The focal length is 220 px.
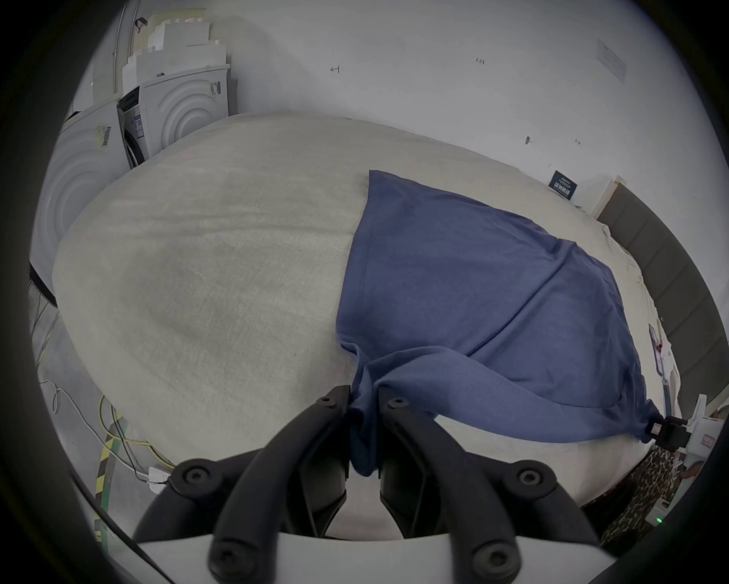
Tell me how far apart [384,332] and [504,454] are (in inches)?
6.48

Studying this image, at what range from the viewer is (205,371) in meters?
0.14

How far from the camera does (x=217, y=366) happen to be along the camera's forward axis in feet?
0.47

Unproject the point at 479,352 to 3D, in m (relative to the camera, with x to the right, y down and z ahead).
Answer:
(0.106, 0.056, 0.181)

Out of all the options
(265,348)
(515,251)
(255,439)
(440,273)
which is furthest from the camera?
(515,251)

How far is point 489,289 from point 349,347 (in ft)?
0.58

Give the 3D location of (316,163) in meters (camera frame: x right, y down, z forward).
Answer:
(-0.093, -0.248, 0.378)

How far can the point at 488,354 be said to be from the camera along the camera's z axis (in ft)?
0.60

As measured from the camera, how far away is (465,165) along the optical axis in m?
0.55

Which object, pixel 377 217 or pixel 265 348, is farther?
pixel 377 217

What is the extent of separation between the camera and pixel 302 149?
42.6 centimetres

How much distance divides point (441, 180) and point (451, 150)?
0.41 meters

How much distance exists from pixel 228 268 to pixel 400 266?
185mm

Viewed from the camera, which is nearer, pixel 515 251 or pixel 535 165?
pixel 515 251

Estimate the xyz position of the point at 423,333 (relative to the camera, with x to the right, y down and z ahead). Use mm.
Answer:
(53, 37, 191)

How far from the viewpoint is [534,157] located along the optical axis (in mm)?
746

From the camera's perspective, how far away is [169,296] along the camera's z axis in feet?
0.56

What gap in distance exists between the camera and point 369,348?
0.18 m

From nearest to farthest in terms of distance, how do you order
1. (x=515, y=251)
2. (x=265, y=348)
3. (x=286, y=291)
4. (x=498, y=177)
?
1. (x=265, y=348)
2. (x=286, y=291)
3. (x=515, y=251)
4. (x=498, y=177)

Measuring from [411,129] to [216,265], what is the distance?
1.06m

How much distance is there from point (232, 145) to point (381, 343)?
62.5cm

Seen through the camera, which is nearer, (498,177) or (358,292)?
(358,292)

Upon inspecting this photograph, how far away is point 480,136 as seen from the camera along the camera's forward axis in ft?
2.57
